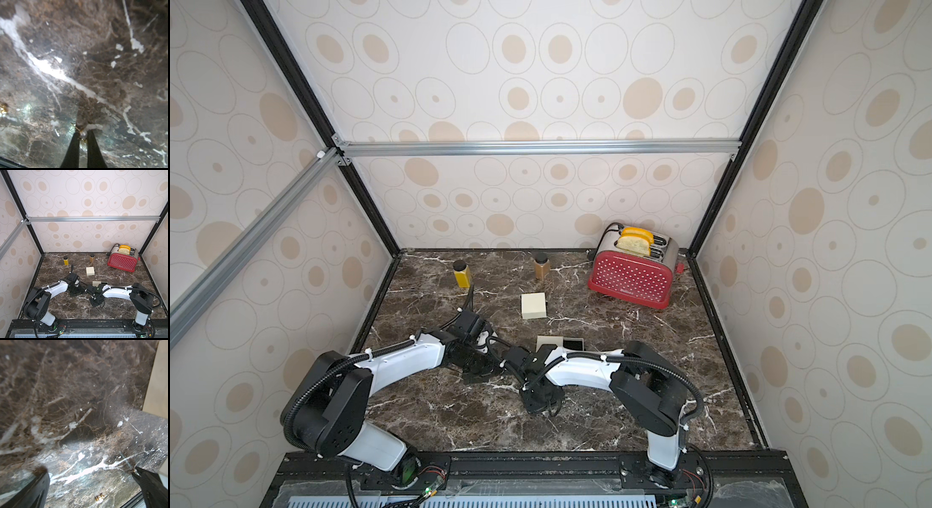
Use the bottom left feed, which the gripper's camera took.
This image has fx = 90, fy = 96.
- In order to align with the held earring seen at (135,471), should the arm translate left or right?
- Right.
